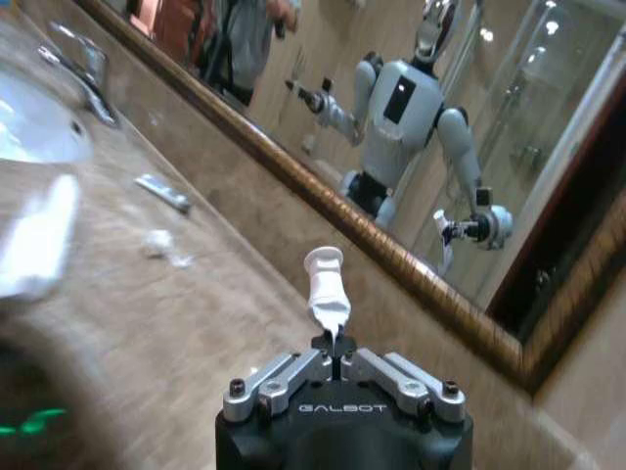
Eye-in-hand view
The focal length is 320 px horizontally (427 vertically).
Operator: In three-dimensional space, how far apart are the surface at (300, 280) and the surface at (243, 369) (millimetres)? Tell me briefly.
Robot: Somewhere around 226 mm.
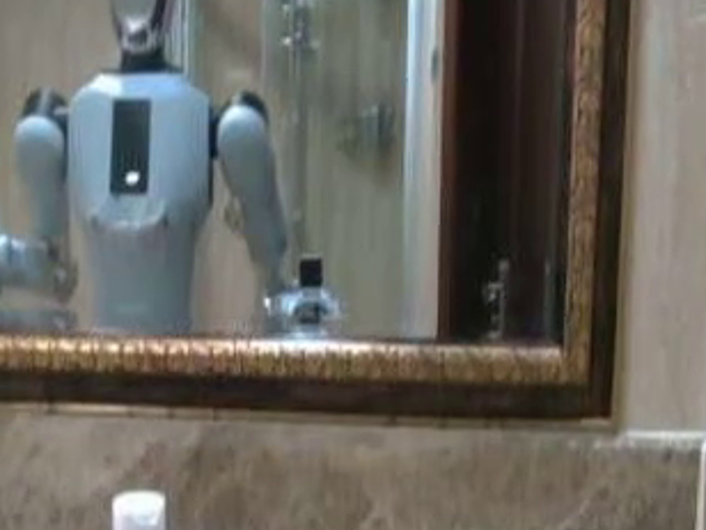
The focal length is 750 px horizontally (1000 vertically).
Operator: In three-dimensional space, how far apart are the surface at (445, 354) and the surface at (578, 308) (millimetres)? Tell me briefly.
Robot: Somewhere around 130 mm.
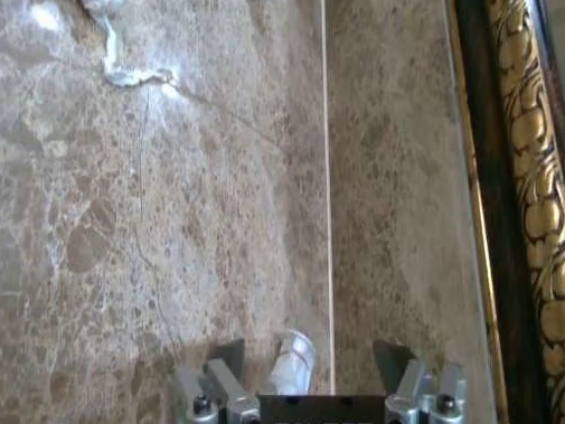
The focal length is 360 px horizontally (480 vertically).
Operator: In three-dimensional space, how far apart are the surface at (263, 34) and the surface at (308, 352) (millimetres)? Tell me briefly.
Robot: Somewhere around 212 mm.
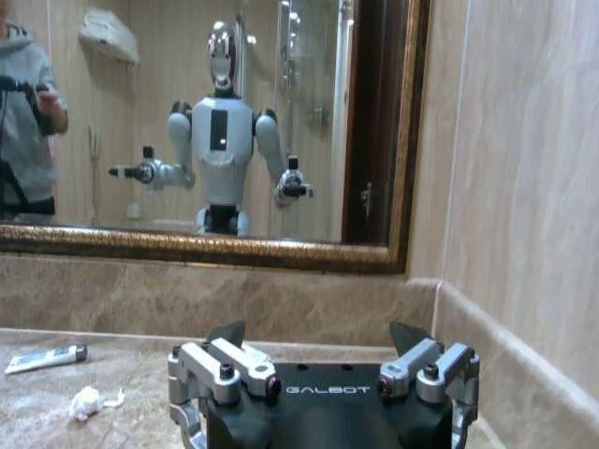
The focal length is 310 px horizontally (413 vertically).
Operator: In three-dimensional space, how far apart are the surface at (359, 261) and the surface at (481, 305) (millimetres)? Tell me briefly.
Robot: Somewhere around 235 mm.
